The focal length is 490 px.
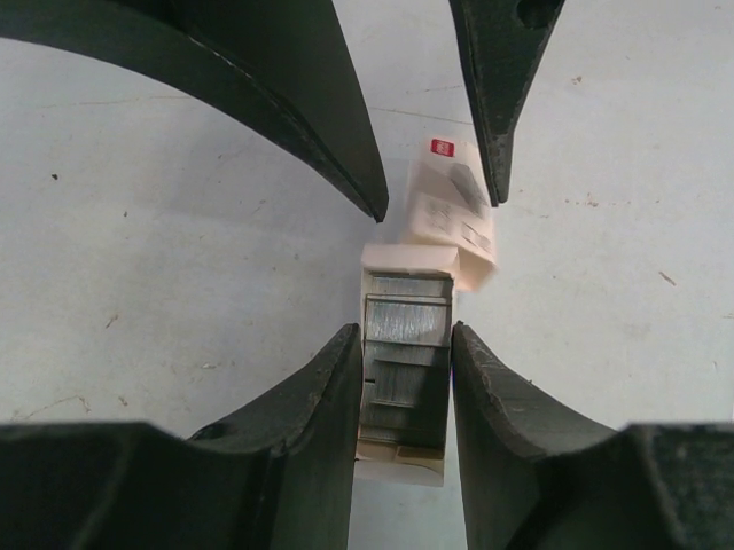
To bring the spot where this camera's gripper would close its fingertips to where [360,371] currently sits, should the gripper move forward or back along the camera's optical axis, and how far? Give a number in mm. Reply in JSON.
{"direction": "back", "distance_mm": 19}

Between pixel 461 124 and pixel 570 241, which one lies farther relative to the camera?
pixel 461 124

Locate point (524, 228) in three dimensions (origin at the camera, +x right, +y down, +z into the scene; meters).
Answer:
(0.061, -0.018, 0.186)

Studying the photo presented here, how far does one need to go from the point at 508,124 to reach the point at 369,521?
0.443ft

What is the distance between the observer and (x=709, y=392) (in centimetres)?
14.9

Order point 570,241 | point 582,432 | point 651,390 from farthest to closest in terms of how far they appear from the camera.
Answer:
point 570,241
point 651,390
point 582,432

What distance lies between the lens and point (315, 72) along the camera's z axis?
0.114 metres

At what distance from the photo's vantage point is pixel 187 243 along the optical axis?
9.09 inches

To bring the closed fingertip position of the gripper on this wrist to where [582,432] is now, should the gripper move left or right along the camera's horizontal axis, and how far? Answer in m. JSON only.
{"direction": "right", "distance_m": 0.018}

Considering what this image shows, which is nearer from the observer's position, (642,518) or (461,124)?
(642,518)

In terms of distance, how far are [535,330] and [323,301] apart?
83 mm

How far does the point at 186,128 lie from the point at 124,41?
188mm

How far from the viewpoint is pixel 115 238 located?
9.61 inches

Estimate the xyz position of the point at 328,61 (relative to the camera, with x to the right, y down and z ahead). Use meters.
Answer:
(-0.009, -0.052, 0.122)

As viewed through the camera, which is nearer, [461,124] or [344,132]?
[344,132]

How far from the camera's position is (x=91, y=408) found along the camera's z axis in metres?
0.215

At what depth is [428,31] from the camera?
234mm

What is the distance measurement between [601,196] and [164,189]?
0.649ft

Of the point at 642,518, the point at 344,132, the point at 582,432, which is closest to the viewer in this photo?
the point at 642,518

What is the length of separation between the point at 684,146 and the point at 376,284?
13.4 centimetres

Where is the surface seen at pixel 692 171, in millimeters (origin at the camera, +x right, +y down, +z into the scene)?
(122, -39, 174)

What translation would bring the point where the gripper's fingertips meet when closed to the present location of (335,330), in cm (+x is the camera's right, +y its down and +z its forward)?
(-2.4, 0.3, 4.6)

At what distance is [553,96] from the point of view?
7.95 inches

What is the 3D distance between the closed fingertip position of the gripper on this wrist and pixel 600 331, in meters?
0.071

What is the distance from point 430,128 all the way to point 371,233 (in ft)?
0.178

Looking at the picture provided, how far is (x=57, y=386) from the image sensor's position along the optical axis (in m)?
0.224

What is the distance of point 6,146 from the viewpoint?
29.2 centimetres
